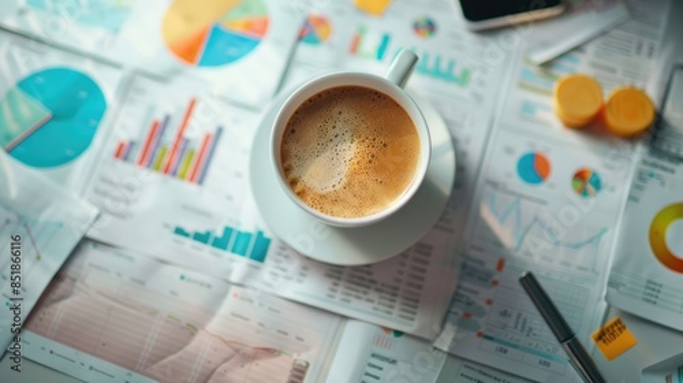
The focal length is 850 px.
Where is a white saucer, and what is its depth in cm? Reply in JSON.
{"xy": [361, 237], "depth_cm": 58.8}
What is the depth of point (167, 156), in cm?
64.4
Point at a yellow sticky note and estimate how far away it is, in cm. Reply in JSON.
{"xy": [614, 338], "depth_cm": 60.2}
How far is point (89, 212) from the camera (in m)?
0.63
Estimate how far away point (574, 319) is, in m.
0.61
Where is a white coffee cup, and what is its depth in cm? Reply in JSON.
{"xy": [373, 84], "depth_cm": 57.3}
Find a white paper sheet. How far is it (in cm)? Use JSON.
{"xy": [234, 214], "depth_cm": 63.3}
